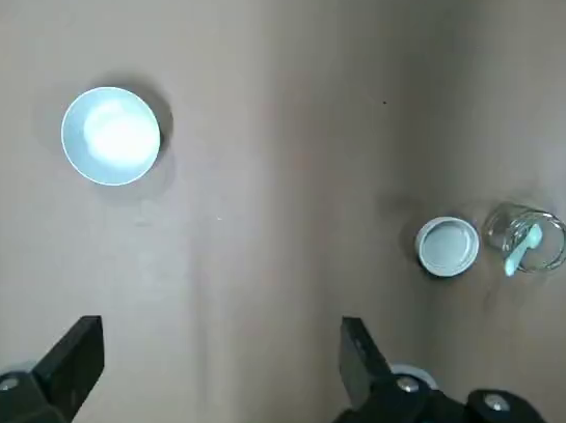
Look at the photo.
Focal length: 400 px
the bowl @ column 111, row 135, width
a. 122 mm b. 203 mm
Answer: a.
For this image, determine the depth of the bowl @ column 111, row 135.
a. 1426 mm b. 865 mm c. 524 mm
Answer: c.
